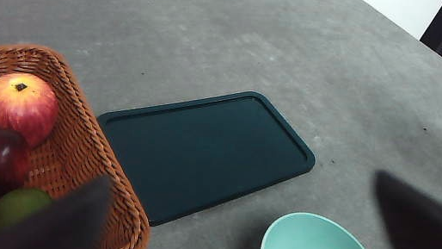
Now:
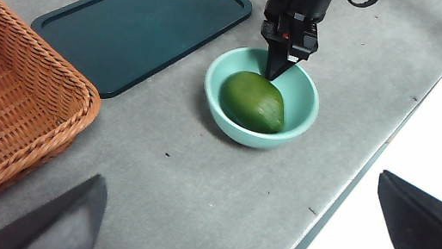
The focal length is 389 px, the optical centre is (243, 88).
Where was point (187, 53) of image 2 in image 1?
[241, 196]
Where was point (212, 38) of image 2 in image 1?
[269, 185]
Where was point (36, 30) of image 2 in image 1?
[101, 127]
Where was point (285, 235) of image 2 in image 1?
out of view
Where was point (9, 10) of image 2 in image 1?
[87, 105]
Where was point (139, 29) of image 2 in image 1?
[198, 154]
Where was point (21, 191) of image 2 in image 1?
out of view
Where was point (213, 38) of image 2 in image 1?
[270, 185]
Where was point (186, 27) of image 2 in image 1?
[245, 164]
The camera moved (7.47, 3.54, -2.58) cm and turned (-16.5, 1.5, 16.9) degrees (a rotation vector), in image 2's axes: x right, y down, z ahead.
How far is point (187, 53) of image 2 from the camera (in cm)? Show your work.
Match in image 1: (241, 196)
Lens distortion: small
Corrected for the turn = (241, 196) rotated by (16.5, -1.5, -16.9) degrees = (245, 80)
Disparity in x = 245 - 187 = 58 px
Pixels from centre = 245 - 243 = 2 px
Depth = (focal length * move right - pixels from centre * move ahead) / disparity = (389 * 7.47 - 2 * (-2.58)) / 58 = (2905.83 - (-5.16)) / 58 = 2910.99 / 58 = 50.2 cm
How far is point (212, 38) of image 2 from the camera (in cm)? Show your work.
Match in image 1: (269, 185)
Lens distortion: small
Corrected for the turn = (269, 185) rotated by (16.5, -1.5, -16.9) degrees = (268, 63)
Disparity in x = 268 - 212 = 56 px
Pixels from centre = 268 - 243 = 25 px
Depth = (focal length * move right - pixels from centre * move ahead) / disparity = (389 * 7.47 - 25 * (-2.58)) / 56 = (2905.83 - (-64.5)) / 56 = 2970.33 / 56 = 53.0 cm
